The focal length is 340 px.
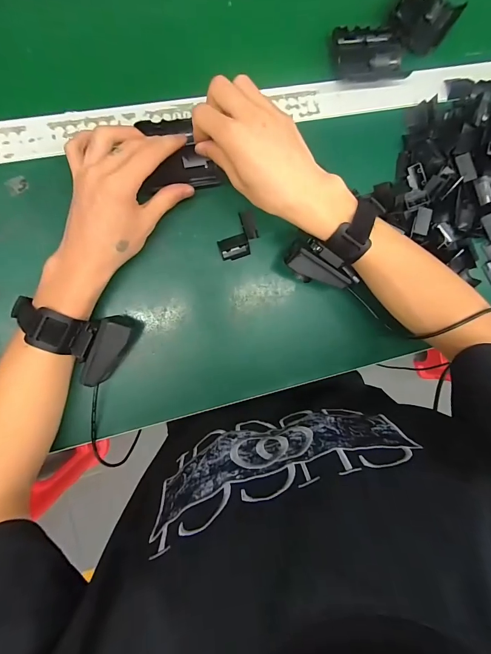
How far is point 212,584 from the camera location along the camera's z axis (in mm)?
207

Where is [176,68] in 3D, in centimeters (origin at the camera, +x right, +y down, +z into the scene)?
(-12.0, -44.8, 58.0)

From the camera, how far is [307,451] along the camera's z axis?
0.909 feet

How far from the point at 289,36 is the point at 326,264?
0.473m

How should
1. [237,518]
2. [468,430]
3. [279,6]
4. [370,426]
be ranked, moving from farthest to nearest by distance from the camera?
[279,6]
[370,426]
[468,430]
[237,518]

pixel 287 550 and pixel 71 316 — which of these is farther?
pixel 71 316

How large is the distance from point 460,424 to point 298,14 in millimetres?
649

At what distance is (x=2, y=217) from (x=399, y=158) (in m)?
0.442

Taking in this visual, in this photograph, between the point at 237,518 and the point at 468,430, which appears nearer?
the point at 237,518

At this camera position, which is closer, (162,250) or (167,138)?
(167,138)

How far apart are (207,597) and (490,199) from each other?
47.8 cm

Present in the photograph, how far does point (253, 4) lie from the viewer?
20.91 inches

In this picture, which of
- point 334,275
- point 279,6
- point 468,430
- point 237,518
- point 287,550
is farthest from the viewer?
point 279,6

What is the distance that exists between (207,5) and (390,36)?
0.328m

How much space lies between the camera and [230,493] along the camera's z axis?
258 millimetres

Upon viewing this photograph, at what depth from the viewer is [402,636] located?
0.514ft

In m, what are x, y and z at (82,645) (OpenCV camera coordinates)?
(-0.096, 0.189, 0.218)

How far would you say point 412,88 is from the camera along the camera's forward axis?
1.310 feet

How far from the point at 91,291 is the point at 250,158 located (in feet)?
0.613

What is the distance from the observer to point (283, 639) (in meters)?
0.169

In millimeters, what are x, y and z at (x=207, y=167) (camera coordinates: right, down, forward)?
(-40, -171, 361)

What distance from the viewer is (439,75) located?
40.3 centimetres

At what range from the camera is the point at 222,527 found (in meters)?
0.236
